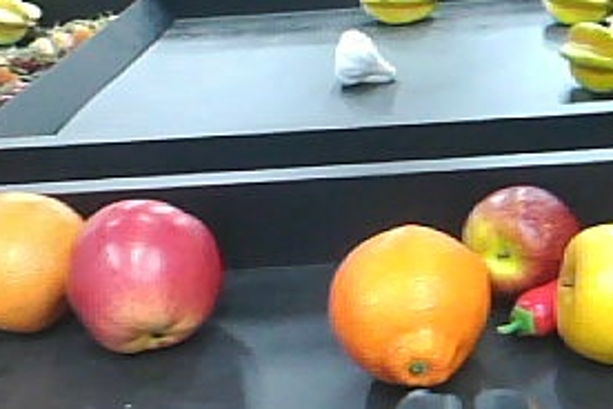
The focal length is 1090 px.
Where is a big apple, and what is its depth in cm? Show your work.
Pixel: (145, 267)
Edge pixels: (69, 276), (223, 276)
Apparent size = 223 - 69 = 154 px
True size ~ 9.3 cm
Distance from the camera = focal length * true size / apparent size = 1090 * 9.3 / 154 = 65.8 cm
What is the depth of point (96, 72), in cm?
128.6
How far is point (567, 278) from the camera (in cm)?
65.1
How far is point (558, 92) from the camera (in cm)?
114.0
